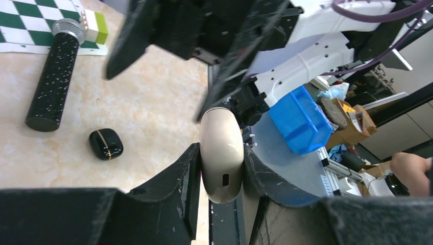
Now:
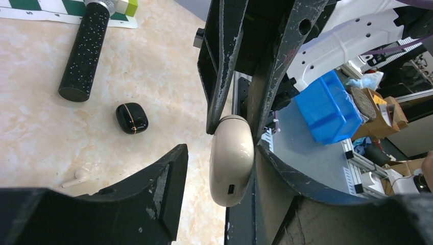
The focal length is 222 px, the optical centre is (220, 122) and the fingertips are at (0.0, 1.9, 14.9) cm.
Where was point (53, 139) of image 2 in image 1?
[19, 172]
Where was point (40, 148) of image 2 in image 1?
[5, 183]
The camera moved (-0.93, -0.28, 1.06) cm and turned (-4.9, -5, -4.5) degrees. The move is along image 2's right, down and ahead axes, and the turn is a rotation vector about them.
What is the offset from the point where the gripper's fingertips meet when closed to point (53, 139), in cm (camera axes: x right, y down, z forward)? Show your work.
Same point in image 1: (19, 172)
Lens distortion: small
Corrected for the turn = (19, 172) rotated by (4.9, 5, 4.5) degrees = (52, 136)
Disparity in y = 136 − 139 = -3 px, too small to triangulate
Estimated depth ≈ 29.3 cm
Right of the camera ≈ -22.4 cm
Down from the camera ≈ 2.2 cm
Offset = (right, down, depth) − fingertips = (-22.4, 2.2, 29.3) − (0.0, 1.9, 14.9) = (-22.4, 0.3, 14.4) cm
Would the fingertips close on that exact spot? no
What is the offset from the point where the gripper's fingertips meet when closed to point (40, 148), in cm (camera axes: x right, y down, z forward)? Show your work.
Same point in image 1: (5, 183)
Lens distortion: small
Corrected for the turn = (5, 183) rotated by (4.9, 5, 4.5) degrees = (40, 145)
Disparity in y = 145 − 148 = -3 px, too small to triangulate
Estimated depth ≈ 28.1 cm
Right of the camera ≈ -23.1 cm
Down from the camera ≈ 3.3 cm
Offset = (right, down, depth) − fingertips = (-23.1, 3.3, 28.1) − (0.0, 1.9, 14.9) = (-23.1, 1.4, 13.2) cm
Would the fingertips close on that exact spot? no
